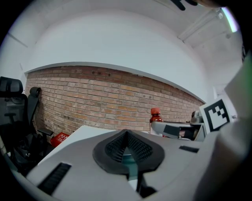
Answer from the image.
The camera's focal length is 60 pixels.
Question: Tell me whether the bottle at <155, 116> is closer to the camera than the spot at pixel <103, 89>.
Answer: Yes

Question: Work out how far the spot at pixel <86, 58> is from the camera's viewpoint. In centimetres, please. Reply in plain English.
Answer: The spot at pixel <86, 58> has a depth from the camera of 46 cm.

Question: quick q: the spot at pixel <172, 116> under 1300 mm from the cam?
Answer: Yes

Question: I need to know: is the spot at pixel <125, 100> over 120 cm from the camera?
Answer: No

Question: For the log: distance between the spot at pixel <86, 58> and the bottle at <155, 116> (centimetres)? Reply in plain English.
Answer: distance from the spot at pixel <86, 58> to the bottle at <155, 116> is roughly 75 cm

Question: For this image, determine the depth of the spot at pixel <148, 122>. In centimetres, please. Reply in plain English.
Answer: The spot at pixel <148, 122> appears at a camera distance of 72 cm.

